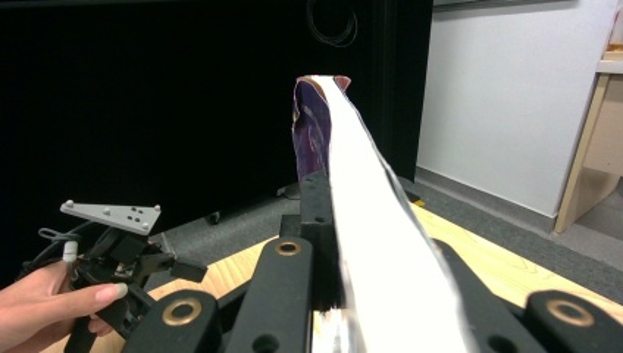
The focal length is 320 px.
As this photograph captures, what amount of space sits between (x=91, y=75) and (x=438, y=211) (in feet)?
5.109

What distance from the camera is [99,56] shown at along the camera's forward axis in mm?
1001

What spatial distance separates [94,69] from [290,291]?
122.3cm

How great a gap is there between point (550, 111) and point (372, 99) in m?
0.719

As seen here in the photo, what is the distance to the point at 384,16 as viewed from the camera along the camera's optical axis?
4.426 feet

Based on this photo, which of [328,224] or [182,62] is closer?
[328,224]

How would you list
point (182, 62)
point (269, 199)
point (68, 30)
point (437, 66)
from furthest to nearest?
point (269, 199), point (437, 66), point (182, 62), point (68, 30)

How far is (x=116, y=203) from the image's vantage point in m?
1.228

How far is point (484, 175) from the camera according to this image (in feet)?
5.110

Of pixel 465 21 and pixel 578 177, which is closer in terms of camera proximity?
pixel 578 177

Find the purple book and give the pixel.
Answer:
(368, 214)

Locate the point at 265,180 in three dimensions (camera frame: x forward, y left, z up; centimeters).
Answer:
(161.8, 22.7, -1.9)

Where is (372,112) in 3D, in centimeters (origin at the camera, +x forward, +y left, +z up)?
(157.9, -30.8, 31.6)

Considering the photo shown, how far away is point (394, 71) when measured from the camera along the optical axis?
1.463 metres

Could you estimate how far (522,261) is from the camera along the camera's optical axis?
1.436 ft

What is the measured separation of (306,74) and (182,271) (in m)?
1.231

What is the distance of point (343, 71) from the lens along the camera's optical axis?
1548mm

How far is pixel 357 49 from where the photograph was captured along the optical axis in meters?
1.504
